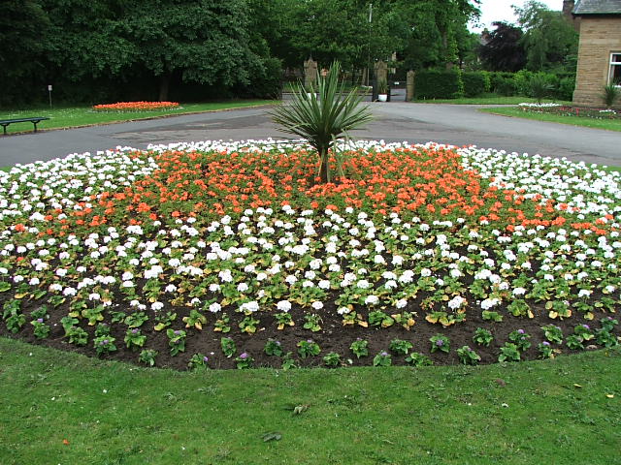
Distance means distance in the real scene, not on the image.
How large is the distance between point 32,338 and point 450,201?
4979mm

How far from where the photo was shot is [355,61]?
45.8 m

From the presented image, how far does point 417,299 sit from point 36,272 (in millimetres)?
3598

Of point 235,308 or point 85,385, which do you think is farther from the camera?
point 235,308

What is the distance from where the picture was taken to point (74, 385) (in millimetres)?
3744

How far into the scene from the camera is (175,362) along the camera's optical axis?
160 inches

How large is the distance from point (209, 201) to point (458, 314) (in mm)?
3940

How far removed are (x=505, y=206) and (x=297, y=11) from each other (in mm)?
41002

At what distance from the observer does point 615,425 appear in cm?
327

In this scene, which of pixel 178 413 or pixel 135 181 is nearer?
pixel 178 413

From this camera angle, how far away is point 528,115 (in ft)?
75.7

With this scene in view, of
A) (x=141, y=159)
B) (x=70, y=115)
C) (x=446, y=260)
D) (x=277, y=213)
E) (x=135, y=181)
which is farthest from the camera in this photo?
(x=70, y=115)

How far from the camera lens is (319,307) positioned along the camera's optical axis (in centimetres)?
459

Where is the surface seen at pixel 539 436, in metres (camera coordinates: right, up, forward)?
(1.23, -1.10, 3.16)

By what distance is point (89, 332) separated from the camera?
4512mm

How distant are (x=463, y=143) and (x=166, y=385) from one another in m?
11.3

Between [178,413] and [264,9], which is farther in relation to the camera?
[264,9]

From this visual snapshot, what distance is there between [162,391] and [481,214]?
4.63m

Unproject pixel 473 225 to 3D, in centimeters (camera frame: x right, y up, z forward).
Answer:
(184, 8, 665)

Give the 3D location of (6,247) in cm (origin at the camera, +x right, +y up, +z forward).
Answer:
(-317, -16, 610)

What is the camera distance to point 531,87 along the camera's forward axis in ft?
96.0

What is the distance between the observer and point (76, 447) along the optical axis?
10.2ft

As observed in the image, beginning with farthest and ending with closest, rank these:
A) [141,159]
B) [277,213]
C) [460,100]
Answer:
[460,100] → [141,159] → [277,213]
